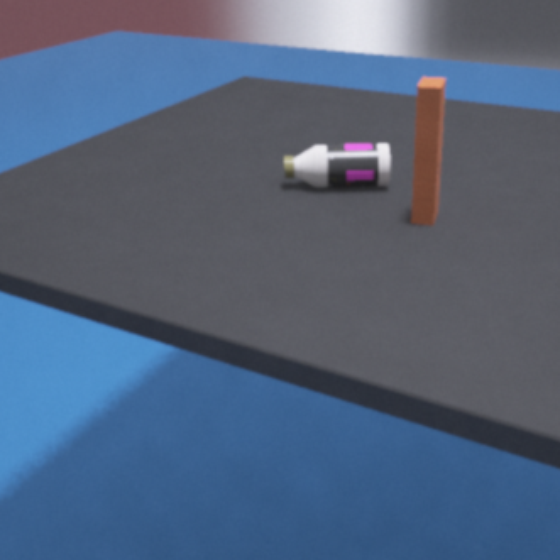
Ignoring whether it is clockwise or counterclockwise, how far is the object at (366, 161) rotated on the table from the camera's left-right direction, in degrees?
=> 1
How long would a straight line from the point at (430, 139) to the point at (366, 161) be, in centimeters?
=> 14.8
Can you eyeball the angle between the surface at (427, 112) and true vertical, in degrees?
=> 0
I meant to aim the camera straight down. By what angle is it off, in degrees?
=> 61
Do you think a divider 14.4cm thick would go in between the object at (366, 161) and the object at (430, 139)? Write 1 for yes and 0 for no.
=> 0
